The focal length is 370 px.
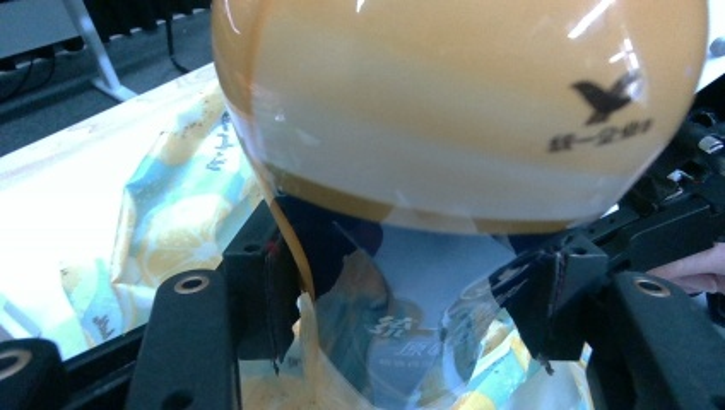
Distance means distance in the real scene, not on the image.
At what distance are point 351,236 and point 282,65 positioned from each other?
0.030 metres

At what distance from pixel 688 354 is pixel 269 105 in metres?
0.071

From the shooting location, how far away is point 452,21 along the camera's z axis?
0.146 ft

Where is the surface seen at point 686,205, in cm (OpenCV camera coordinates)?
(14.6, 0.0, 16.6)

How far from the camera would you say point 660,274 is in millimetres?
176

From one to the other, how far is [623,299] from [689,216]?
0.456 ft

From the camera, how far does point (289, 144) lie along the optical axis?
5.6 centimetres

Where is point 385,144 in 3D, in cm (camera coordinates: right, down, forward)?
(0.3, -0.8, 5.2)

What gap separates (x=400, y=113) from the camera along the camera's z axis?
4.9 centimetres

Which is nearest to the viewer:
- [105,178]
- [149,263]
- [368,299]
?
[368,299]

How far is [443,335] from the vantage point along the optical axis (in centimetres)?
7.6

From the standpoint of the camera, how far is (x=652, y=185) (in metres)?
0.180

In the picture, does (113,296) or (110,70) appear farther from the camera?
(110,70)

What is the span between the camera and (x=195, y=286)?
7.1cm

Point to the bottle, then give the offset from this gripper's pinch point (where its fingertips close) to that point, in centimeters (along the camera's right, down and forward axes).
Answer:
(462, 110), offset (0.3, -2.0, -6.6)

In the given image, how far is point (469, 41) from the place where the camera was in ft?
0.148

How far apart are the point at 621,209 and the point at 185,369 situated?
0.204 meters

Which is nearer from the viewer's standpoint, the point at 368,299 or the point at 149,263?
the point at 368,299
